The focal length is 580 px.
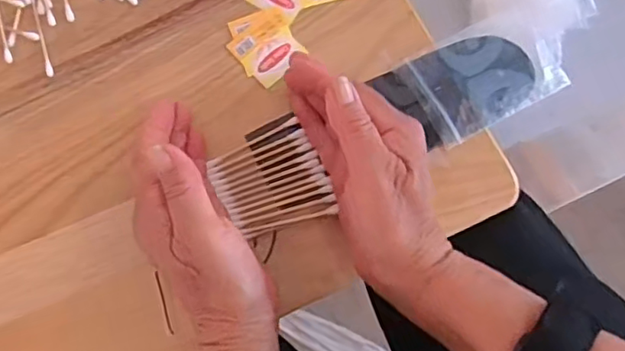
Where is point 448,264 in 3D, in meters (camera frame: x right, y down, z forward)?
(0.066, 0.043, 0.305)

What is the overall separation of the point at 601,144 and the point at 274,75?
15.22 inches

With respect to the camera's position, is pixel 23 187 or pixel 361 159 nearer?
pixel 361 159

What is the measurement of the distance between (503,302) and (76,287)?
0.240 m

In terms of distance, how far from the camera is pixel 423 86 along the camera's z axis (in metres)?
0.392

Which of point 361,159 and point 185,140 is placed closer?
point 361,159

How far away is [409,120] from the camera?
12.78 inches

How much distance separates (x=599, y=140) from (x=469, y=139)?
0.958 ft

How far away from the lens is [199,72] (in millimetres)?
387

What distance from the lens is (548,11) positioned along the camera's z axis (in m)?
0.443

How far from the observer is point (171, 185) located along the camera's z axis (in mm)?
298

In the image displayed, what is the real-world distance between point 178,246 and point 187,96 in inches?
5.15

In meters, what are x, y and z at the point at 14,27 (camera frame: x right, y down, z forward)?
(-0.210, -0.104, 0.380)

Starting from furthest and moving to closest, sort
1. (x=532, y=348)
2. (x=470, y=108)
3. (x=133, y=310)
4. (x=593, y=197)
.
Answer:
(x=593, y=197)
(x=470, y=108)
(x=133, y=310)
(x=532, y=348)

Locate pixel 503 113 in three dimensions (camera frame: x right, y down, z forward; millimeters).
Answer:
(124, -43, 395)

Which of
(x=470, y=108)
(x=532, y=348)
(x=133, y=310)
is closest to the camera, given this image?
(x=532, y=348)

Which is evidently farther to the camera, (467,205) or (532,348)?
(467,205)

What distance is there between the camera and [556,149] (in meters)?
0.641

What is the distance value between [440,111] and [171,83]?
0.590ft

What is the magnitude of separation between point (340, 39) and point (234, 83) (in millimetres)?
80

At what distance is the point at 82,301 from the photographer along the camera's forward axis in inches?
13.65

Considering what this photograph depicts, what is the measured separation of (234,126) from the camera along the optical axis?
0.383 metres

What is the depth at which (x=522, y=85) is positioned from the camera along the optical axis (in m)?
0.399
